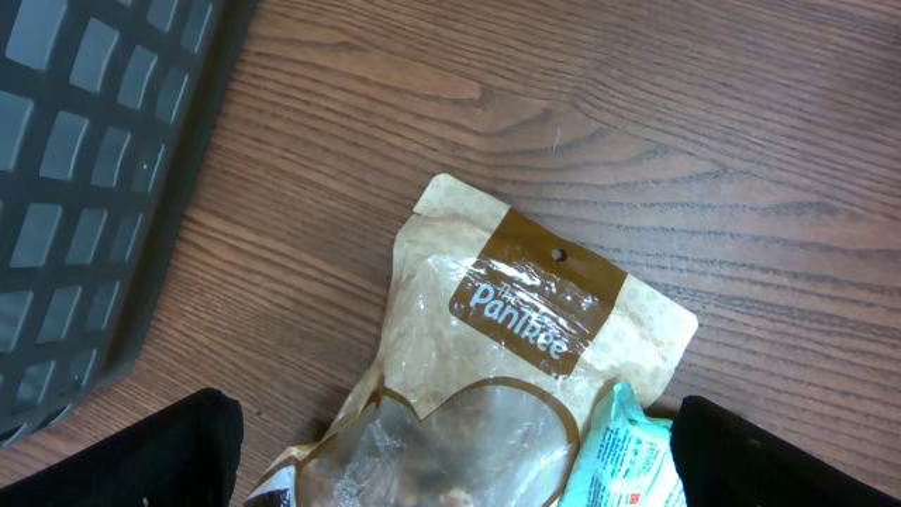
Prompt: Which side of the photo is the teal packet at pixel <624, 473> not on, left or right?
Response: left

Prompt: If pixels are streamed from the bottom row upward, does the tan Panitee pouch at pixel <524, 324> arrive before the teal packet at pixel <624, 473>?
Response: no

Prompt: If someone accidentally deleted half the image and the teal packet at pixel <624, 473> survived, which half went, right or left?
Response: left

